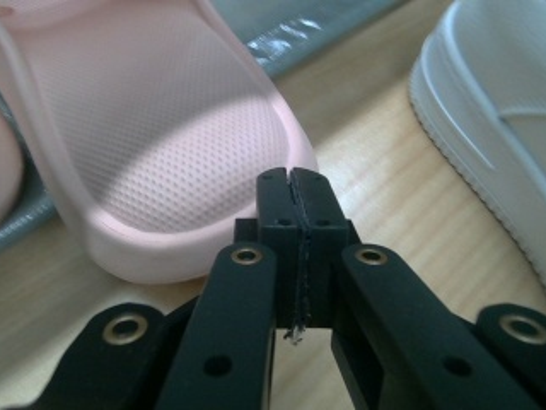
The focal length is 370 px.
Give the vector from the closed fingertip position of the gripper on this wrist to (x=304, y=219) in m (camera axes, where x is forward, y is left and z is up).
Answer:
(-0.023, -0.005, -0.008)

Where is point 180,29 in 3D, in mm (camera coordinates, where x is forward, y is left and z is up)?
(156, 40, 75)

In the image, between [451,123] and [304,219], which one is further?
[451,123]

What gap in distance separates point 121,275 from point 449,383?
104 millimetres

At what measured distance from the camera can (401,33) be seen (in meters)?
0.218

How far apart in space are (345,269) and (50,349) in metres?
0.111

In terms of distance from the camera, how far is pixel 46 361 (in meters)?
0.123

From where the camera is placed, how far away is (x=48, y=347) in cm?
12.5

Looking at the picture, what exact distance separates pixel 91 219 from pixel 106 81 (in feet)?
0.197

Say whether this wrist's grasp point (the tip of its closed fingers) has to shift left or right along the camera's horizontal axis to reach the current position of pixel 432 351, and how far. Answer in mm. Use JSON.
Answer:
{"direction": "right", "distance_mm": 20}

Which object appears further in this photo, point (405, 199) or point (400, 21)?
point (400, 21)

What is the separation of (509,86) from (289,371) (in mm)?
126

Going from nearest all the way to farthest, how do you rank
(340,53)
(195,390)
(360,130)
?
(195,390) < (360,130) < (340,53)

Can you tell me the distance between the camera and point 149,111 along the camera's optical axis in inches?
5.14

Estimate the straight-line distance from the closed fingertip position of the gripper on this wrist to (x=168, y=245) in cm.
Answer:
3.8

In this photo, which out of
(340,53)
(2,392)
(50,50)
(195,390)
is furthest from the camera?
(340,53)

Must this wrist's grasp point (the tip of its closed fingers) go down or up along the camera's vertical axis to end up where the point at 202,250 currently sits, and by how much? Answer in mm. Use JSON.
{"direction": "down", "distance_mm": 17}

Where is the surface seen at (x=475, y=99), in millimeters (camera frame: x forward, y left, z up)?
(147, -80, 41)

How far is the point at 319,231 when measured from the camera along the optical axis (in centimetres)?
8.0

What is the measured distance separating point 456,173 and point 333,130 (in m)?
0.060

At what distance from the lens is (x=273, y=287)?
6.6cm

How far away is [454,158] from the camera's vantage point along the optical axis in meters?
0.169

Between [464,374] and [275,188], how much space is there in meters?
0.058

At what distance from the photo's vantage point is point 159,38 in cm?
15.3

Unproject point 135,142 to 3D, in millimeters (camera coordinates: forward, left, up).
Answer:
(122, 46, 21)

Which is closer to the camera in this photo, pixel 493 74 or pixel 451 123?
pixel 493 74

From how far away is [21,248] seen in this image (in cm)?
14.0
